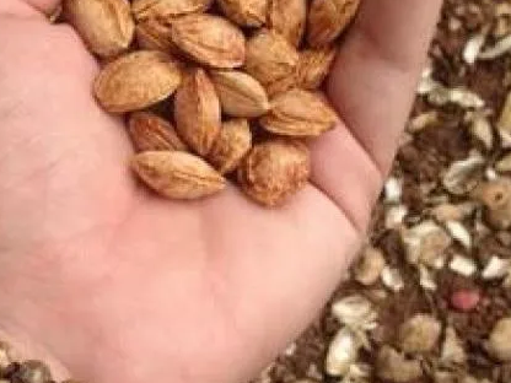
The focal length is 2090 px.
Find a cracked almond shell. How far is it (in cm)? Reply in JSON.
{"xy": [177, 174], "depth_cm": 50.9}
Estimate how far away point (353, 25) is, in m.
0.538
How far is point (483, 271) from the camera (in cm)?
65.6
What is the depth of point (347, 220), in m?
0.530
